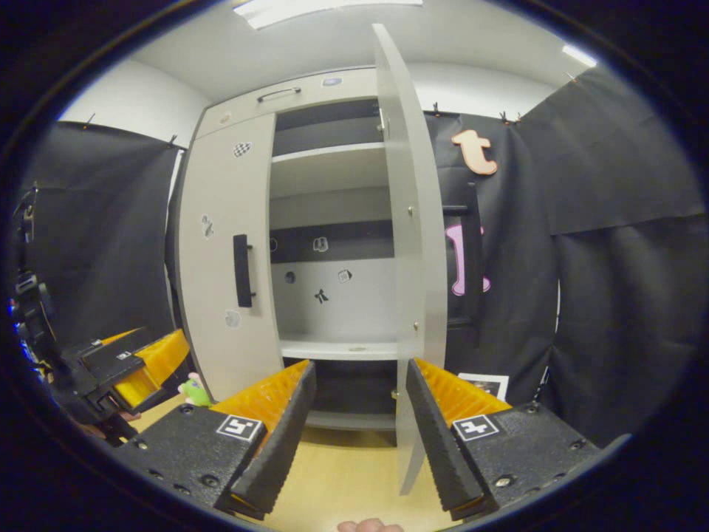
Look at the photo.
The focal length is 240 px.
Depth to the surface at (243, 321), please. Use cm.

The camera is separated from the surface at (243, 321) by 42.6 centimeters.

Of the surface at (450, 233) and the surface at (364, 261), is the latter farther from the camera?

No.

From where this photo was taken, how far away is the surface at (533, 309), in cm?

Measured from the camera, the surface at (533, 309) is 81.1 centimeters away.

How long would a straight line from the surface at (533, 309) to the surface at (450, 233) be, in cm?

Measured in 3D, the distance from the surface at (533, 309) to the surface at (450, 233) is 55.2 centimeters.

